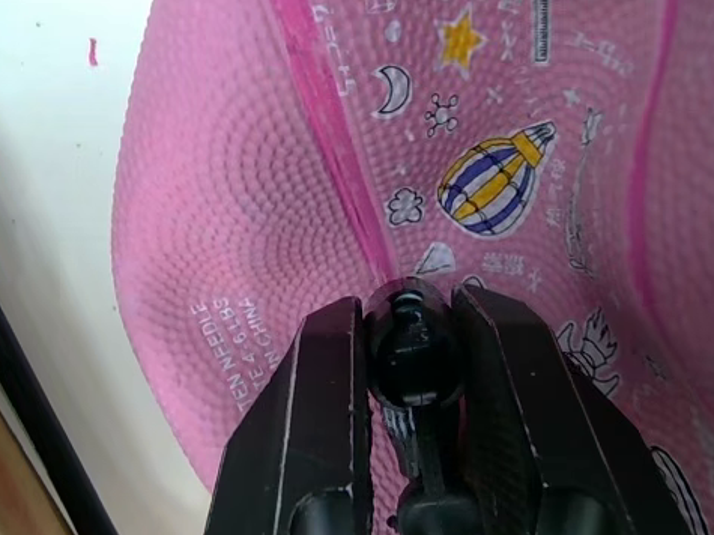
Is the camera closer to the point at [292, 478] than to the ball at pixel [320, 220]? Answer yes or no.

yes

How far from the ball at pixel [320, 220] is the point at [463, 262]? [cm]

2.7 centimeters

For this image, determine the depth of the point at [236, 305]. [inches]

4.1 inches

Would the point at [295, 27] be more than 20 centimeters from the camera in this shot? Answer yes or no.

no

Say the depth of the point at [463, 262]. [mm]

106 millimeters

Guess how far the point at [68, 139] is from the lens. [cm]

13.0 centimeters

